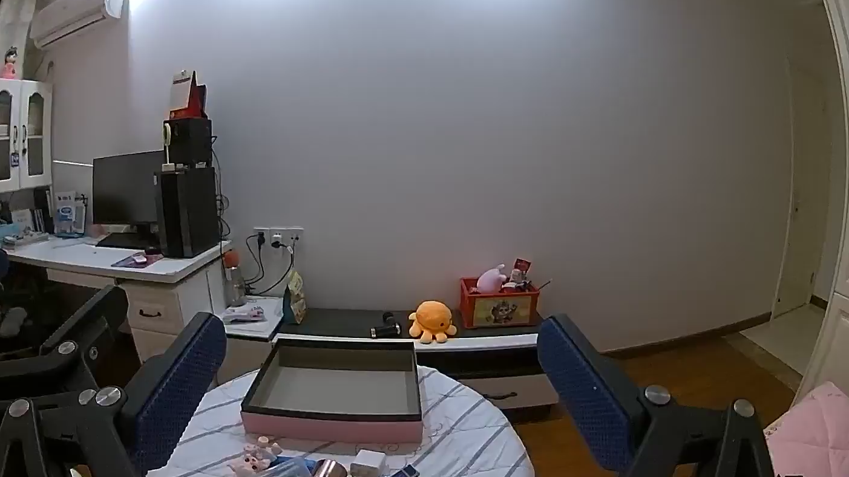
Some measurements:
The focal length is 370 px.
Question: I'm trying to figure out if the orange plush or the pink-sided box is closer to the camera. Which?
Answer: The pink-sided box is the nearer one.

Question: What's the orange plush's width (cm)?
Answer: Best guess: 15.3 cm.

